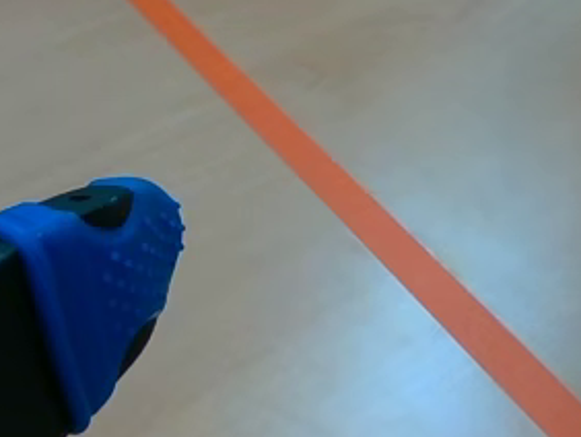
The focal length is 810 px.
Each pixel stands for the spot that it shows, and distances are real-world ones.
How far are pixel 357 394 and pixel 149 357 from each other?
0.292 ft

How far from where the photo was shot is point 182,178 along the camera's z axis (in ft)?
1.39

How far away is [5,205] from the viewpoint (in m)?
0.43

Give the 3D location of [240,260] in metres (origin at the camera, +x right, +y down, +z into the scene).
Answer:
(-0.022, 0.019, 0.381)

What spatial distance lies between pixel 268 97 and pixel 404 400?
205mm

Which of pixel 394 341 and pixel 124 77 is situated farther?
pixel 124 77

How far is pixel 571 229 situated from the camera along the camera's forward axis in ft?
1.19

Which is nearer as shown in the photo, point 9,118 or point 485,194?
point 485,194

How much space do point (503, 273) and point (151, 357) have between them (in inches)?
6.04

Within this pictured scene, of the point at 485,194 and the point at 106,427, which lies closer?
the point at 106,427

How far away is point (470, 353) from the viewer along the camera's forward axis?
32.7 cm

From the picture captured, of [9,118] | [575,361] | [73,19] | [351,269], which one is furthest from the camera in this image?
[73,19]

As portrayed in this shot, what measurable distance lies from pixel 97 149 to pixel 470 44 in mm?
216

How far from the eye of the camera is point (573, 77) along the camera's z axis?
433 mm

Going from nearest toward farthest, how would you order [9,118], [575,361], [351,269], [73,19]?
[575,361] → [351,269] → [9,118] → [73,19]

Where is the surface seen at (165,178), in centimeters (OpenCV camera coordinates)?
(-6.1, -2.1, 42.5)

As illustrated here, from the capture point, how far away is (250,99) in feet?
1.50

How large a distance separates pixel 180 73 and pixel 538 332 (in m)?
0.26

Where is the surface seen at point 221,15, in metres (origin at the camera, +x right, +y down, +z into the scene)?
(-0.042, -0.128, 0.519)

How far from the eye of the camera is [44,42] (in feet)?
1.72

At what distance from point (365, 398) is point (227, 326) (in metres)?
0.07

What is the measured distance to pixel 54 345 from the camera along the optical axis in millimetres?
95

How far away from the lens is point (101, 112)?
469 millimetres
